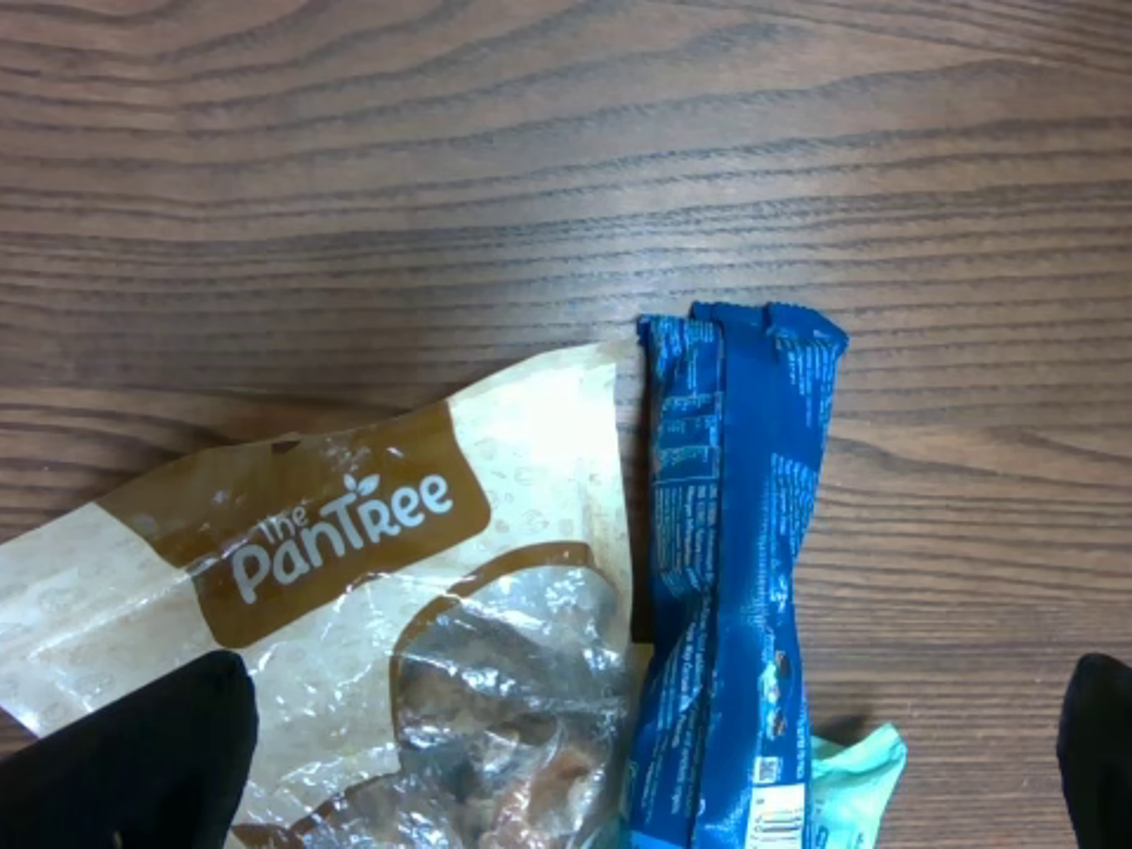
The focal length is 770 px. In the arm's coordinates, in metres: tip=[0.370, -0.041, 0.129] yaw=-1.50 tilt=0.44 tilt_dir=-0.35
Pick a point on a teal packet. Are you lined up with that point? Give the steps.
Teal packet: pixel (857, 774)
Going straight down, the gripper lands at: (565, 532)
Error right in the image ≈ 0.092 m
Error up in the image ≈ -0.081 m
Image right, in the arm's axes = (cos(yaw), sin(yaw)) = (cos(-1.50), sin(-1.50)) = (0.071, -0.997)
Image up, in the arm's axes = (-sin(yaw), cos(yaw)) = (0.997, 0.071)
Move = error right · image right + error up · image up = 0.092 · (0.071, -0.997) + (-0.081) · (0.997, 0.071) = (-0.074, -0.097) m
Target = tip + move = (0.370, -0.041) + (-0.074, -0.097) = (0.296, -0.138) m
Distance to move = √((-0.074)² + (-0.097)²) = 0.122 m
Lined up (within 0.02 m)? 0.122 ≥ 0.02, so no
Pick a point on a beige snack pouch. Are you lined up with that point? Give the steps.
Beige snack pouch: pixel (390, 555)
Going straight down, the gripper lands at: (565, 532)
Error right in the image ≈ -0.042 m
Error up in the image ≈ -0.003 m
Image right, in the arm's axes = (cos(yaw), sin(yaw)) = (cos(-1.50), sin(-1.50)) = (0.071, -0.997)
Image up, in the arm's axes = (-sin(yaw), cos(yaw)) = (0.997, 0.071)
Move = error right · image right + error up · image up = -0.042 · (0.071, -0.997) + (-0.003) · (0.997, 0.071) = (-0.006, 0.042) m
Target = tip + move = (0.370, -0.041) + (-0.006, 0.042) = (0.364, 0.001) m
Distance to move = √((-0.006)² + 0.042²) = 0.042 m
Lined up (within 0.02 m)? 0.042 ≥ 0.02, so no
